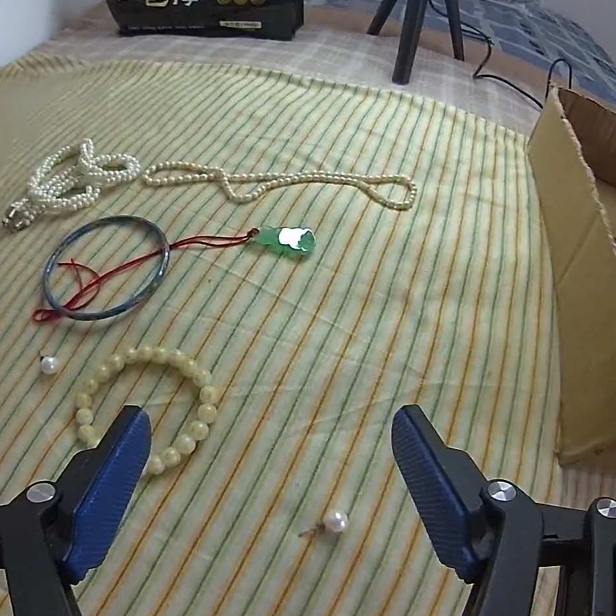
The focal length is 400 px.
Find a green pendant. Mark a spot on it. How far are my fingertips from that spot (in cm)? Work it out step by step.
Where the fingertips would meet: pixel (274, 415), depth: about 12.9 cm
Green pendant: pixel (285, 239), depth: about 20.0 cm
Forward = object depth - fingertip depth = 20.0 - 12.9 = 7.1 cm
Right of the fingertips: about 0.6 cm
Down from the fingertips: about -6.9 cm
Total distance = sqrt(forward^2 + right^2 + down^2) = sqrt(7.1^2 + 0.6^2 + (-6.9)^2) = 9.9 cm
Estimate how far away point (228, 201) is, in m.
0.221
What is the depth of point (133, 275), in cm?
19.4
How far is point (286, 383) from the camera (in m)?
0.162
